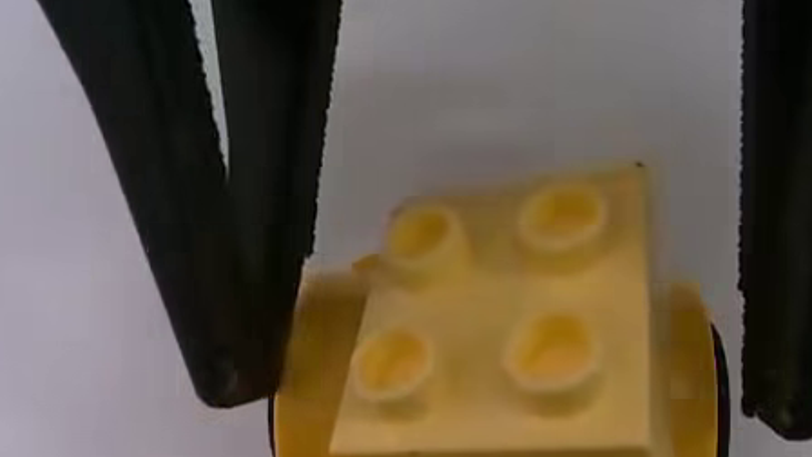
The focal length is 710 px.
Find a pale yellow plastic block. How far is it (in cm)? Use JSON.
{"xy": [479, 343], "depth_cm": 7.5}
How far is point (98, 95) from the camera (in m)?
0.069
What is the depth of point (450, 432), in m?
0.071
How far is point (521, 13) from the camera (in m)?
0.184
